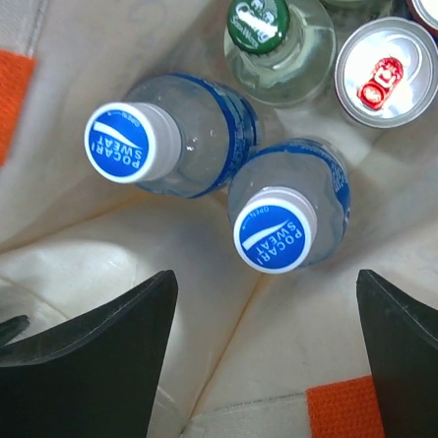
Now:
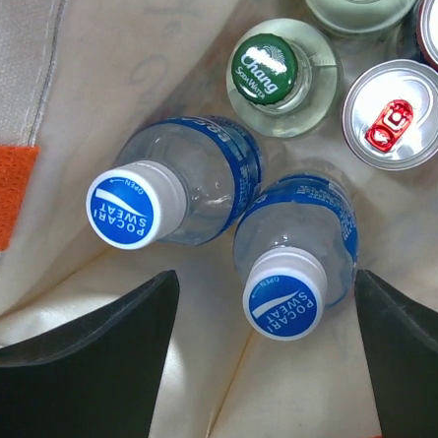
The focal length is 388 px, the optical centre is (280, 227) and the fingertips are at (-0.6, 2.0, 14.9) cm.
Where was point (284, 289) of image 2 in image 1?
[273, 219]
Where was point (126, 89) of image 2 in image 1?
[125, 26]
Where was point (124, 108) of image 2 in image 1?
[123, 47]
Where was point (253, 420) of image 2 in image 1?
[256, 359]
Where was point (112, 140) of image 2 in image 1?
[112, 79]
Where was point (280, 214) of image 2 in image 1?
[272, 162]
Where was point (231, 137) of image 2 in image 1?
[227, 94]
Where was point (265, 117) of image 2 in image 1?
[260, 78]
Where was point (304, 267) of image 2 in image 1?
[294, 200]
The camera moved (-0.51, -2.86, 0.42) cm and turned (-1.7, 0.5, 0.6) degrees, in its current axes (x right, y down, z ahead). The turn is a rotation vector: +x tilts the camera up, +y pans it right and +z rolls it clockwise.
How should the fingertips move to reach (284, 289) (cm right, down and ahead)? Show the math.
Same point in image 1: (273, 219)
Lens distortion: small
Corrected for the turn = (273, 219) rotated by (1.7, -0.5, -0.6) degrees = (269, 208)
Parallax in y = 208 − 289 = -81 px
Pixels from centre = 208 − 227 = -19 px
Depth = (focal length × move down − pixels from centre × move ahead) ÷ parallax = (388 × (-2.86) − (-19) × 0.42) ÷ (-81) = (-1109.68 − (-7.98)) ÷ (-81) = -1101.7 ÷ (-81) = 13.6 cm
Right of the camera = (x − centre x) × depth ÷ focal length = (284 − 280) × 13.6 ÷ 388 = 0.1 cm
Down from the camera = (y − centre y) × depth ÷ focal length = (289 − 227) × 13.6 ÷ 388 = 2.2 cm
Offset = (right, down, depth) − fingertips = (0.1, 2.2, 13.6) − (-0.6, 2.0, 14.9) = (0.7, 0.2, -1.3) cm
Would closing now pinch that exact spot? yes
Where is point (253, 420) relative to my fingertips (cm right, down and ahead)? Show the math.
Same point in image 1: (256, 359)
Lens distortion: small
Corrected for the turn = (256, 359) rotated by (1.7, -0.5, -0.6) degrees = (254, 347)
Parallax in y = 347 − 420 = -73 px
Pixels from centre = 347 − 227 = 120 px
Depth = (focal length × move down − pixels from centre × move ahead) ÷ parallax = (388 × (-2.86) − 120 × 0.42) ÷ (-73) = (-1109.68 − 50.4) ÷ (-73) = -1160.08 ÷ (-73) = 15.9 cm
Right of the camera = (x − centre x) × depth ÷ focal length = (253 − 280) × 15.9 ÷ 388 = -1.1 cm
Down from the camera = (y − centre y) × depth ÷ focal length = (420 − 227) × 15.9 ÷ 388 = 7.9 cm
Offset = (right, down, depth) − fingertips = (-1.1, 7.9, 15.9) − (-0.6, 2.0, 14.9) = (-0.5, 5.9, 1.0) cm
Would closing now pinch that exact spot? no
